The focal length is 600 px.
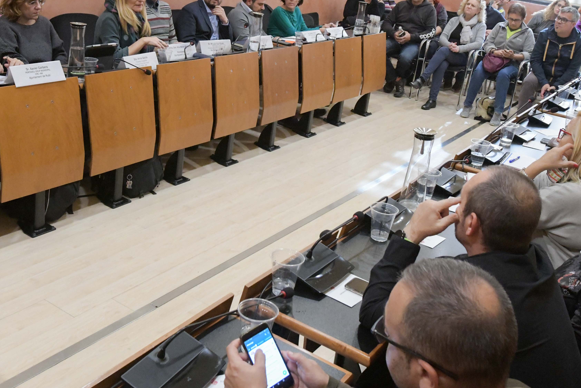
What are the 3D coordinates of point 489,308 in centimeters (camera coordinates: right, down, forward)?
(34, 19, 106)

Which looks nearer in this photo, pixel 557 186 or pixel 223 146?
pixel 557 186

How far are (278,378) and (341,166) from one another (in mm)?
3250

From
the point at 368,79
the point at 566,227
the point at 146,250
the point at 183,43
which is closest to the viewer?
the point at 566,227

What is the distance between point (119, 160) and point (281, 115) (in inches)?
60.7

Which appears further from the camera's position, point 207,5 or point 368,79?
point 368,79

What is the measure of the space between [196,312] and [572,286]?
1456mm

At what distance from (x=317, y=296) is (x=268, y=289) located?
139 millimetres

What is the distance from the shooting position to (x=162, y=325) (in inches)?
102

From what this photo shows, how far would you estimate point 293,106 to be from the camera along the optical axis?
466cm

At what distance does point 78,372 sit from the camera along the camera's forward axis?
2290 mm

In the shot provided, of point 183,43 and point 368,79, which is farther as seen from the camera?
point 368,79

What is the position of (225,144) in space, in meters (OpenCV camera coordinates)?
(-0.46, -0.36, 4.26)

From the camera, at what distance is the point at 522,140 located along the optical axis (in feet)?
11.3

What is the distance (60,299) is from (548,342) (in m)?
2.04

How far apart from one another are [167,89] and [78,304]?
143 centimetres

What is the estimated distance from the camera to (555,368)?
4.50 feet

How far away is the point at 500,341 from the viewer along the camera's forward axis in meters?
1.03

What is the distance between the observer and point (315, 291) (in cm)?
174

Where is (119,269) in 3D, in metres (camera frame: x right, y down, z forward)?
(-0.82, 0.36, 2.92)

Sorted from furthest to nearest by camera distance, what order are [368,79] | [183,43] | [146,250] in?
1. [368,79]
2. [183,43]
3. [146,250]

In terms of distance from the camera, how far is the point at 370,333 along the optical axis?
161 centimetres

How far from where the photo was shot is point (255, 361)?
4.24ft
